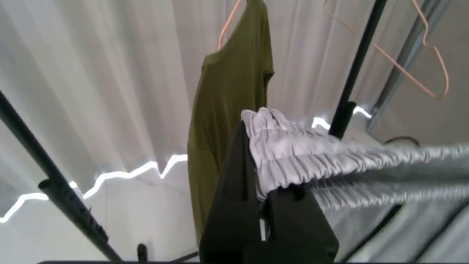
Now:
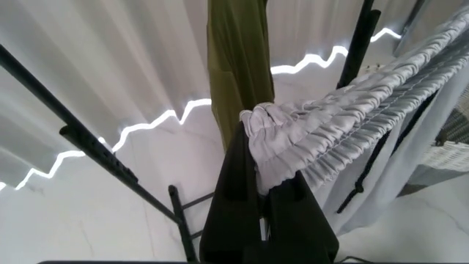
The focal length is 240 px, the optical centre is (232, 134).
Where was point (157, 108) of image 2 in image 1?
[139, 157]
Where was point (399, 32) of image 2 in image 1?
[370, 112]
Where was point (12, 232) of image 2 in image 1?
out of view
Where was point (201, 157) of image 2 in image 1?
[178, 214]
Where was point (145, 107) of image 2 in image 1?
[127, 155]
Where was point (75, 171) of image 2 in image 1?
[35, 218]
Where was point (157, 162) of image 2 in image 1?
[130, 215]
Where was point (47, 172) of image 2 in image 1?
[2, 216]
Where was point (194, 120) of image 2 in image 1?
[175, 175]
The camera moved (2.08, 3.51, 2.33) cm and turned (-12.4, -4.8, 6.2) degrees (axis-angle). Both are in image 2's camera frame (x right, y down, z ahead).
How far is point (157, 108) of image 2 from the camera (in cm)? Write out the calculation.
Match in image 1: (139, 157)
Lens distortion: small
Corrected for the turn = (139, 157) rotated by (12.4, 4.8, -6.2) degrees = (162, 114)
Parallax in y = 114 - 108 = 6 px, too small to triangulate
Estimated depth ≈ 135.9 cm
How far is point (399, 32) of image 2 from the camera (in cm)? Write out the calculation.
Match in image 1: (370, 112)
Lens distortion: small
Corrected for the turn = (370, 112) rotated by (12.4, 4.8, -6.2) degrees = (400, 37)
Parallax in y = 37 - 32 = 5 px, too small to triangulate
Estimated depth ≈ 158.4 cm
